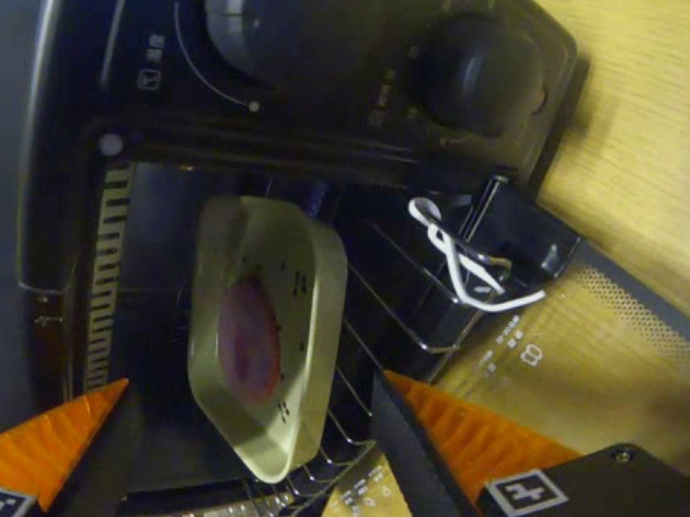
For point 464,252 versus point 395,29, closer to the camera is point 395,29.
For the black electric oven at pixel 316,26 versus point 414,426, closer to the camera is the black electric oven at pixel 316,26.
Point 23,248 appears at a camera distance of 3.6 inches.
